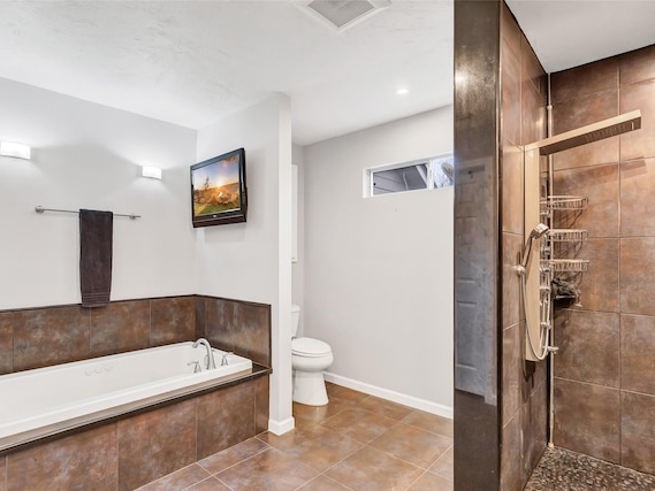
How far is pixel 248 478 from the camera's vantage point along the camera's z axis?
2.20 meters

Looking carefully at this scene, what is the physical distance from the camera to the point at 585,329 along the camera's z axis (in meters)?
2.01

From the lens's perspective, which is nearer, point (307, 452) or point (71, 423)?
point (71, 423)

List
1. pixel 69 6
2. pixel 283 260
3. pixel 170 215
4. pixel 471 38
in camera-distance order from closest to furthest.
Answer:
pixel 471 38 < pixel 69 6 < pixel 283 260 < pixel 170 215

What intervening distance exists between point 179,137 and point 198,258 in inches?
46.3

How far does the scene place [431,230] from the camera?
10.3 feet

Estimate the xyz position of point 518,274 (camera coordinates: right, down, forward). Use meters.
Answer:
(0.80, 0.12, 1.58)

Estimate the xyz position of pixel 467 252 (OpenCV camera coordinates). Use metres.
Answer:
(0.52, 0.03, 1.38)

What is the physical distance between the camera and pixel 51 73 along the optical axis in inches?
97.5

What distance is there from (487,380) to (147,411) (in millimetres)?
1905

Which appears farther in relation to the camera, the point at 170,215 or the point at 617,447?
the point at 170,215

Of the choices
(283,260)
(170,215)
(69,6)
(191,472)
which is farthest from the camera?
(170,215)

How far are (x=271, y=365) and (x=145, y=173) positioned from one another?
1.99m

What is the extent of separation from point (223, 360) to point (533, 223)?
2372 mm

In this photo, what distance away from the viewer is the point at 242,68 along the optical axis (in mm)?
2434

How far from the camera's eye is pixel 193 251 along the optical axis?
143 inches

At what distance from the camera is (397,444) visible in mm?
2601

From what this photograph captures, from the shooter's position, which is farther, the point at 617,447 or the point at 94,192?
the point at 94,192

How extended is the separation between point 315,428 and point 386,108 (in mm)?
2608

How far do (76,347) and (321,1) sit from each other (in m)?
2.94

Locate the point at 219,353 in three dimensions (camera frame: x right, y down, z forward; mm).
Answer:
(-906, 903, 3097)

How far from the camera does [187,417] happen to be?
2367 millimetres

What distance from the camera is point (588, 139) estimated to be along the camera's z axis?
1721 mm
